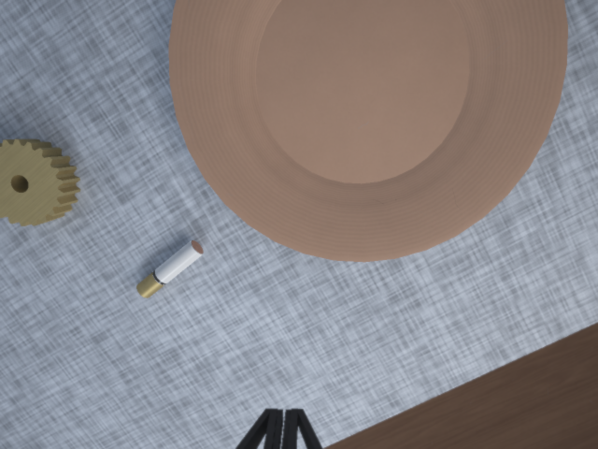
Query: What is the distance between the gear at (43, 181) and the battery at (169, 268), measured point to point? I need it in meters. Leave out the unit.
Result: 0.080
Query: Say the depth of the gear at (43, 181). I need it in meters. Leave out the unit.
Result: 0.199
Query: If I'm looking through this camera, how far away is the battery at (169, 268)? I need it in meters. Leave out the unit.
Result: 0.213
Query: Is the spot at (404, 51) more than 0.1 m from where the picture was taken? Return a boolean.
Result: True
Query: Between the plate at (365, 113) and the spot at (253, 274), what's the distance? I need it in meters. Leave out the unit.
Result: 0.112
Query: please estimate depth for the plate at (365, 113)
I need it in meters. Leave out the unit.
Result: 0.198
